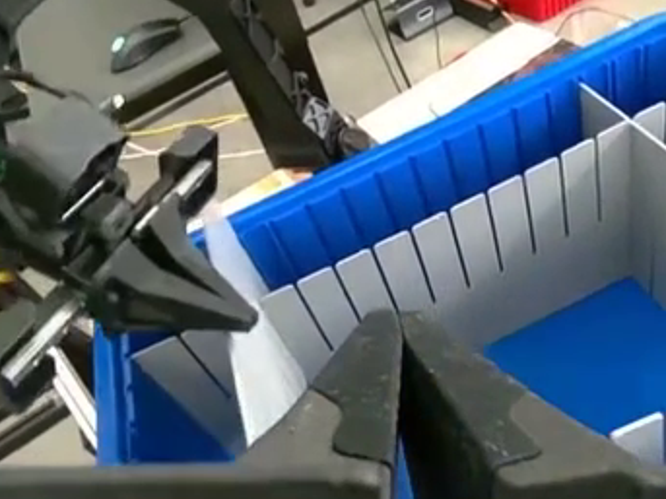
> How far is the spot at pixel (470, 6) away from the spot at pixel (414, 107) (inches)? Answer in a sentence.
My estimate is 71.3 inches.
> Let me know the depth of the spot at pixel (507, 422). In inches, please. Tell me briefly.
Depth: 2.6 inches.
> How far does the camera sit from the spot at pixel (148, 443) (inches)? Tell me briefly.
17.7 inches from the camera.
